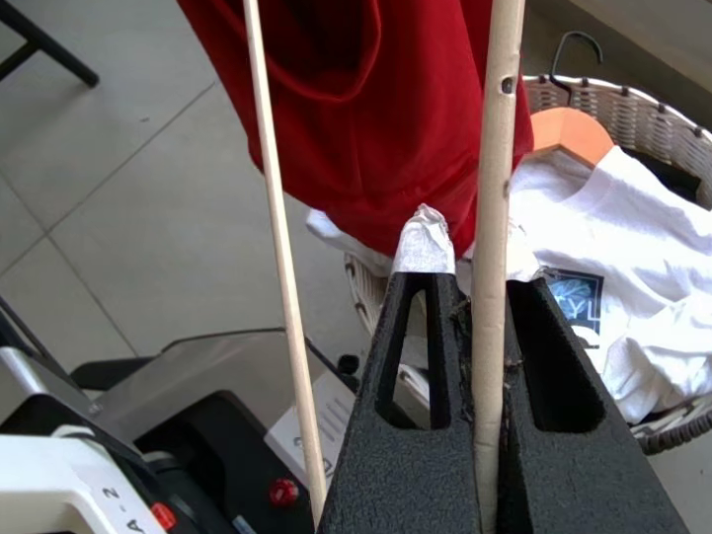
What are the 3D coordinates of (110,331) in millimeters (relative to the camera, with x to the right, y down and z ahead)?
(-393, 102, 1071)

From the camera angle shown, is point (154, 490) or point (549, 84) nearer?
point (154, 490)

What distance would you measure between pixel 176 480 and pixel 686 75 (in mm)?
808

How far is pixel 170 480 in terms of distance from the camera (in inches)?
21.59

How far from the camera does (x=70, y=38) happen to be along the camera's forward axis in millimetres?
1295

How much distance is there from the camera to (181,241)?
1081 millimetres

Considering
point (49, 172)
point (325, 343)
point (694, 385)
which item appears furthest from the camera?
point (49, 172)

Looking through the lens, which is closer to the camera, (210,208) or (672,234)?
(672,234)

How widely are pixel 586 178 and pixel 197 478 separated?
0.503 meters

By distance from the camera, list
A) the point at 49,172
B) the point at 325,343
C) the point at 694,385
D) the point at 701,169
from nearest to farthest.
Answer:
the point at 694,385 → the point at 701,169 → the point at 325,343 → the point at 49,172

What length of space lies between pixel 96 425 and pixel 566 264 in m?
0.400

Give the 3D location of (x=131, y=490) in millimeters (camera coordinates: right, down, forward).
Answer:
(-158, 158, 471)

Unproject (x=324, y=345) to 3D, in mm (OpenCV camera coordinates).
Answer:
(-44, 115, 954)

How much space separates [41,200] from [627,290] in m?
1.044

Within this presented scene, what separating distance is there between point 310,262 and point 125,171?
399 mm

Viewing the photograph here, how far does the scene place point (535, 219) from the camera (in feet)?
1.888

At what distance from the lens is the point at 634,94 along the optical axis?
58.1 cm

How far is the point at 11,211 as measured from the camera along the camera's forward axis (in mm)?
1204

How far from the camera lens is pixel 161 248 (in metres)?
1.088

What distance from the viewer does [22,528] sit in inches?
15.86

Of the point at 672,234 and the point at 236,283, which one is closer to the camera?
the point at 672,234

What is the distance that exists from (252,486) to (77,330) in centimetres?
56.8

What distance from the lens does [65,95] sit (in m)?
1.251
